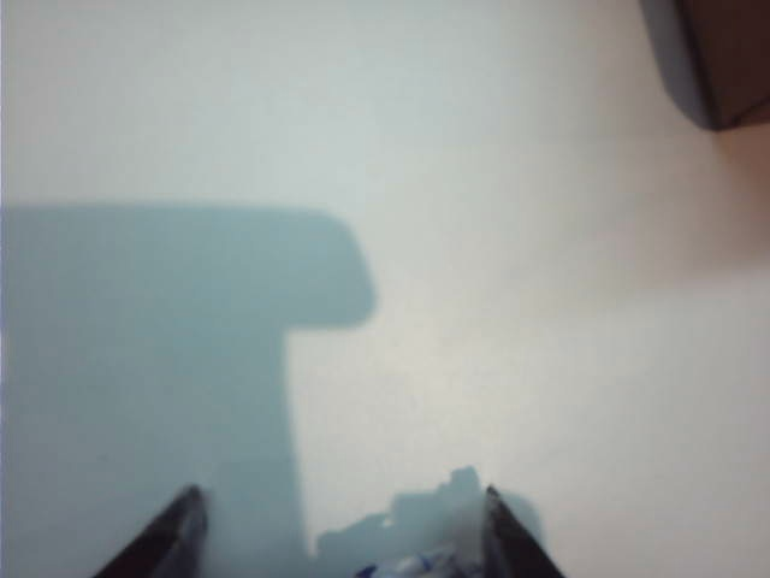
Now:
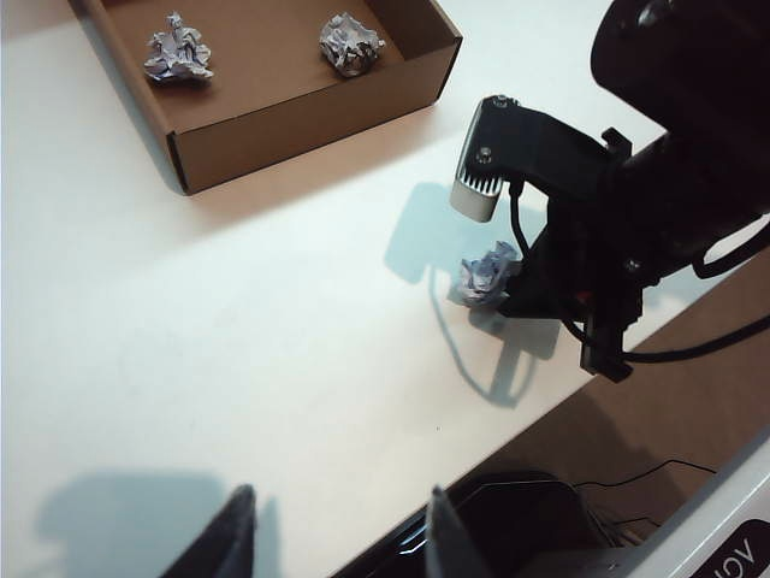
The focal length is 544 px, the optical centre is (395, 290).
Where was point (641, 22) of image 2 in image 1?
moved
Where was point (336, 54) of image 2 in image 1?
out of view
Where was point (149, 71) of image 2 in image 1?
out of view
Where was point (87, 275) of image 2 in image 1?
[425, 306]
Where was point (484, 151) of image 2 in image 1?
moved
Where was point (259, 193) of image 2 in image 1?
out of view
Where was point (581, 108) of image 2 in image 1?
out of view
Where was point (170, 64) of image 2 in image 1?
out of view
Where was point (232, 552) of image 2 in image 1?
on the gripper
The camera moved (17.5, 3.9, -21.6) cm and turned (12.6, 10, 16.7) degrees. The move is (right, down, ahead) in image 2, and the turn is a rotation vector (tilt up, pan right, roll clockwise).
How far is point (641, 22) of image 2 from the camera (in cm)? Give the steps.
Match in image 1: it moved, so can't triangulate
Estimated depth ≈ 18.6 cm
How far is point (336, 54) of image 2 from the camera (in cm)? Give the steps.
Match in image 1: out of view, so can't triangulate
Estimated depth ≈ 40.3 cm
